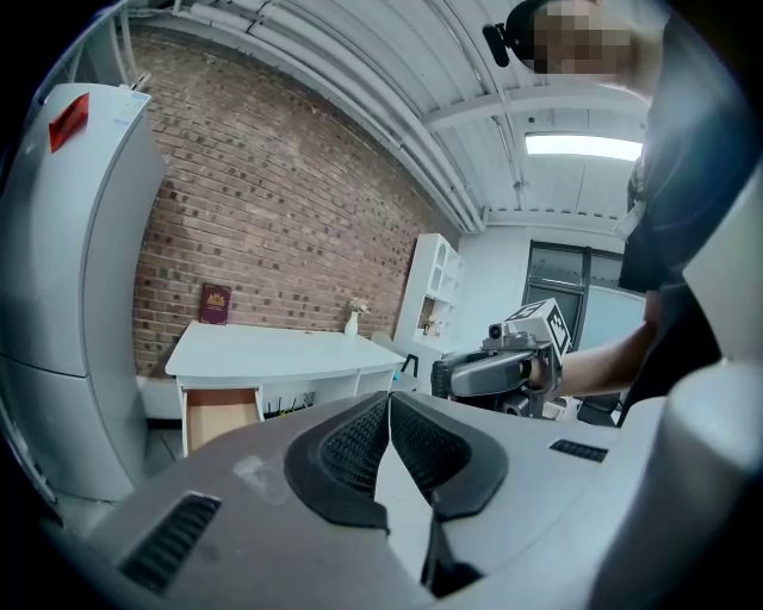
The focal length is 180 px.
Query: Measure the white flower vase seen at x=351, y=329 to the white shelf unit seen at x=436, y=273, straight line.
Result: 1.091 m.
